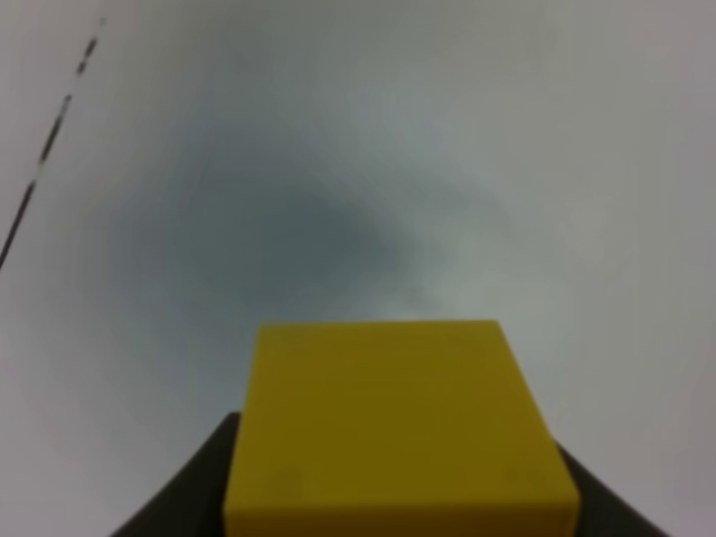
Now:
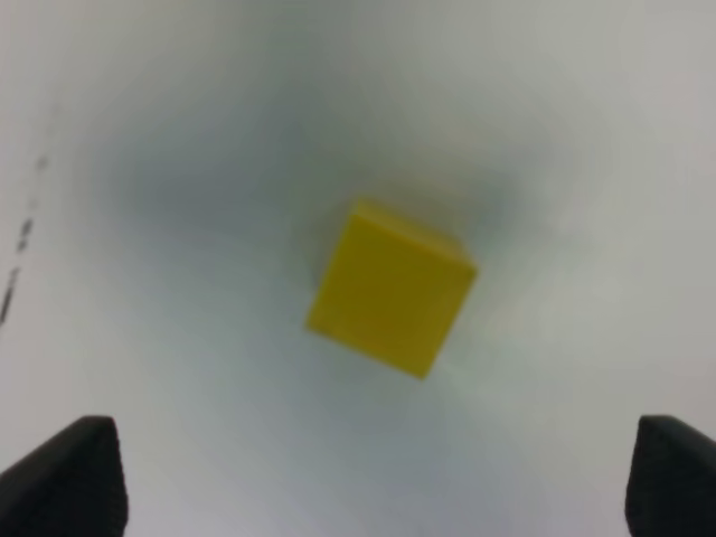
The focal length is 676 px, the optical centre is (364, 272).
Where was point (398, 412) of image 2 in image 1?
[439, 245]
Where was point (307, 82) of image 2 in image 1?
out of view
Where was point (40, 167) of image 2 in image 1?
out of view
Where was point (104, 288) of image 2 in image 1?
[130, 113]
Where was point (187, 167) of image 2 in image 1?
out of view
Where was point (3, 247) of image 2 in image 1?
[20, 68]
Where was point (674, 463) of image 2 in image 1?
on the gripper
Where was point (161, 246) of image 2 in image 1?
[194, 64]
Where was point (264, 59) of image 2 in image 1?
out of view
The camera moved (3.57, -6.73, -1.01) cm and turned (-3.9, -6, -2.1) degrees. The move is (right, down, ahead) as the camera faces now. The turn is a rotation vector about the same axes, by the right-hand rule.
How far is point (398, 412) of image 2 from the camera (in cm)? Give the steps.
In image 1: (439, 245)
Lens distortion: small
With the camera's turn undone = (439, 245) rotated by (3.9, 6, 2.1) degrees = (514, 202)
Disparity in y = 202 − 412 = -210 px
Pixels from centre = 202 − 272 = -70 px
Depth = (focal length × move down − pixels from centre × move ahead) / disparity = (676 × (-6.73) − (-70) × (-1.01)) / (-210) = (-4549.48 − 70.7) / (-210) = -4620.18 / (-210) = 22.0 cm
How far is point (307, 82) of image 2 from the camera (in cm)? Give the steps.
In image 1: out of view, so can't triangulate
Estimated depth ≈ 18.9 cm
